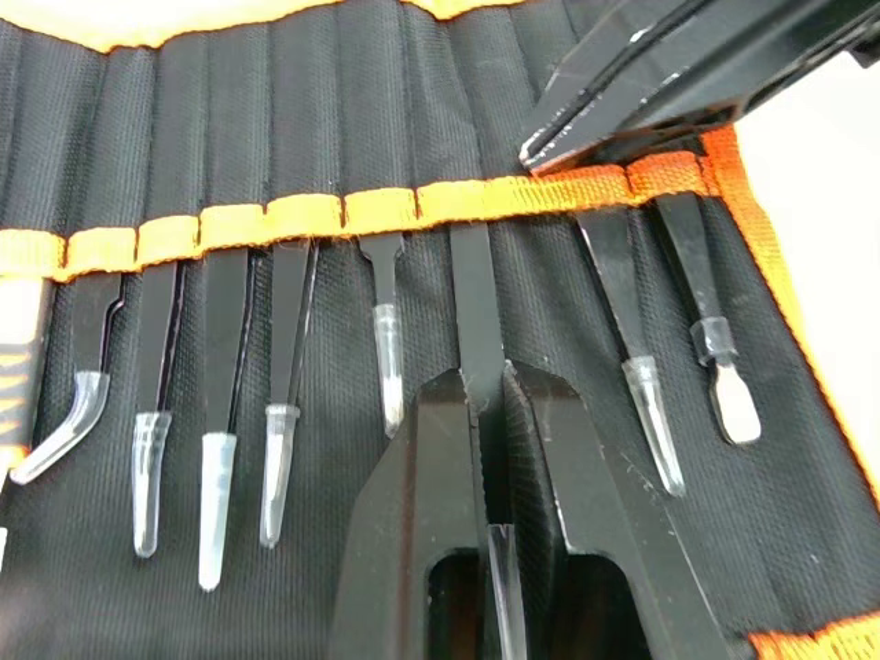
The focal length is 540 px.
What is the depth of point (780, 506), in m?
0.097
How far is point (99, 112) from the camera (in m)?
0.131
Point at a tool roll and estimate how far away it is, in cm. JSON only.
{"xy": [334, 124], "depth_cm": 12.4}
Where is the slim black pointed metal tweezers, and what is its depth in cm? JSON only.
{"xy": [602, 227], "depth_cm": 11.5}
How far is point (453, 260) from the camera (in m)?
0.113
